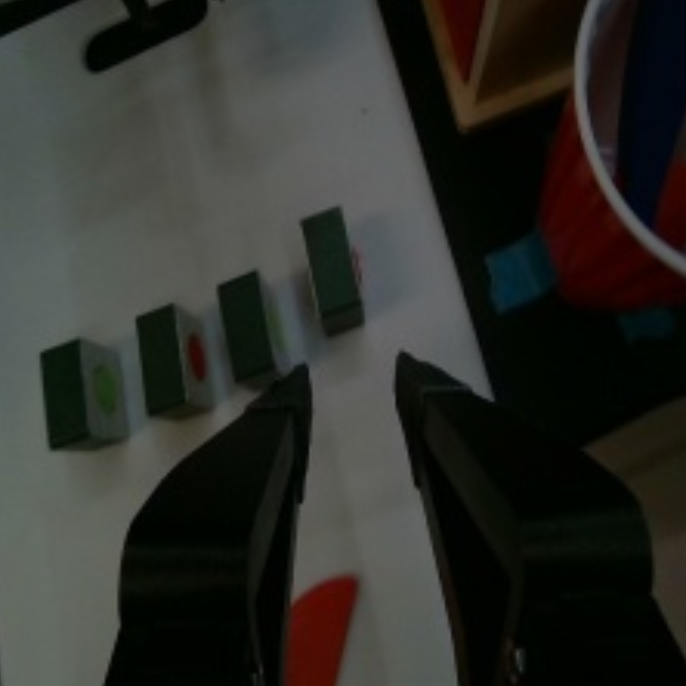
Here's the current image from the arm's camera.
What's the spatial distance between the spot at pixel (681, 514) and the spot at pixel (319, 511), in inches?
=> ~6.6 in
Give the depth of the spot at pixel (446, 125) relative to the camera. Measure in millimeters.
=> Roughly 262 mm from the viewpoint.
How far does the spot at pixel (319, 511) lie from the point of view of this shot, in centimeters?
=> I'd estimate 23.8 cm.
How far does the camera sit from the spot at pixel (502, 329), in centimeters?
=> Close to 24.3 cm.
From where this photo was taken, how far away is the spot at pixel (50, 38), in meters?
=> It's 0.290 m away.
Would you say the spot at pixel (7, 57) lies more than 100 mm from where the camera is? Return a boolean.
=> true
